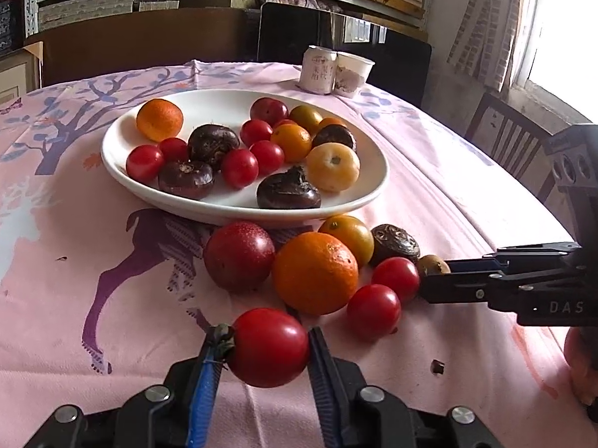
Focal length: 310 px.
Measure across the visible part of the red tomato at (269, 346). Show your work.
Real span ≈ 3.0 cm
Edges: (264, 388), (275, 309)
Span in pixels = √((275 − 264)² + (388 − 309)²) = 80 px
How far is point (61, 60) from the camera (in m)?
0.782
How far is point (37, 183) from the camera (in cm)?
22.6
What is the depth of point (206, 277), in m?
0.181
